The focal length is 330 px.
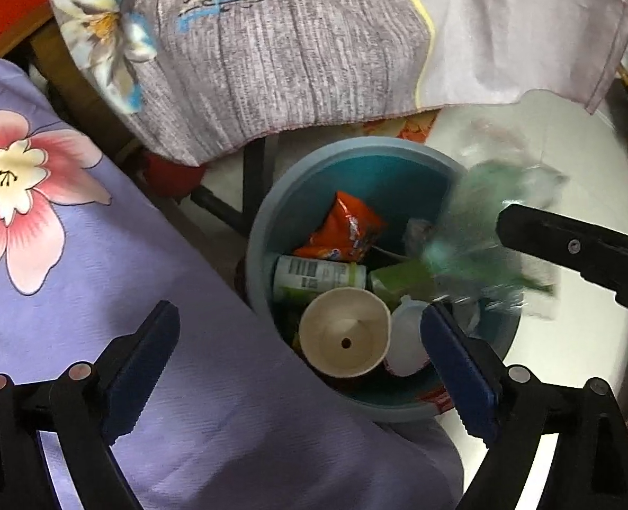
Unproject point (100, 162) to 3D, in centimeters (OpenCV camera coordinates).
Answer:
(-16.4, -6.8, 20.4)

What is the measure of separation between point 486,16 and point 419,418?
0.48 meters

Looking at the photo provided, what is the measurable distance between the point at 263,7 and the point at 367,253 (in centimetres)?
28.1

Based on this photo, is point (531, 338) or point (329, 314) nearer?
point (329, 314)

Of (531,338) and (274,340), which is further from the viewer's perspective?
(531,338)

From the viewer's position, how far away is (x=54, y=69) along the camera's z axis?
304mm

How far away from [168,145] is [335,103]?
11.58 inches

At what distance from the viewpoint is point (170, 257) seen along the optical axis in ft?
0.56

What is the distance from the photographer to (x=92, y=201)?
0.16 metres

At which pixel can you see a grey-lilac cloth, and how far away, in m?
(285, 29), 0.258 m

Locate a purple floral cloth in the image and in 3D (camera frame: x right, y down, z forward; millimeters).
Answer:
[42,246], at (-158, 0, 141)

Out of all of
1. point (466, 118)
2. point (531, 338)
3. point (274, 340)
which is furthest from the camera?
point (466, 118)

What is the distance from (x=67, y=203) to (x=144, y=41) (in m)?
0.33

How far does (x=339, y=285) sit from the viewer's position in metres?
0.28

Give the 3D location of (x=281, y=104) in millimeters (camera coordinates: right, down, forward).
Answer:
(-27, -131, 261)

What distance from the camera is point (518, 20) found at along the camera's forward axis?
297 millimetres

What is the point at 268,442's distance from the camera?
13.1 cm

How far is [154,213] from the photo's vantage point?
0.717ft

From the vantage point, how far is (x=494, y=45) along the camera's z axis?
33.6 centimetres
